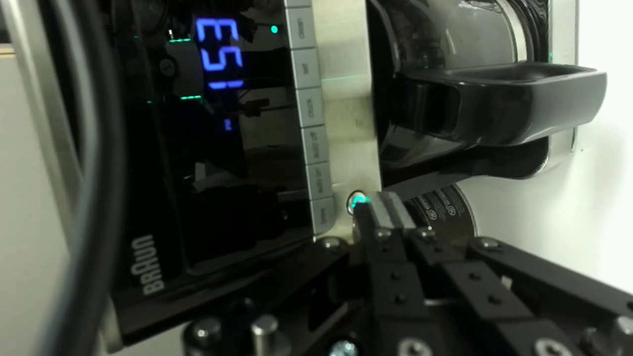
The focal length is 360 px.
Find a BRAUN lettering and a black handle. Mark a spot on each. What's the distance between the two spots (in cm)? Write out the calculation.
BRAUN lettering: pixel (146, 267), depth ≈ 13.4 cm
Black handle: pixel (495, 105), depth ≈ 16.9 cm
Gap in the image plane ≈ 16.1 cm
Depth gap = 16.9 - 13.4 = 3.5 cm
Distance = √(gap in the image plane² + depth gap²) = √(16.1² + 3.5²) = 16.5 cm
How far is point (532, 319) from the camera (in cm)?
8.1
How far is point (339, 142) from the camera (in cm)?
16.7
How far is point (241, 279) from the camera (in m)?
0.153
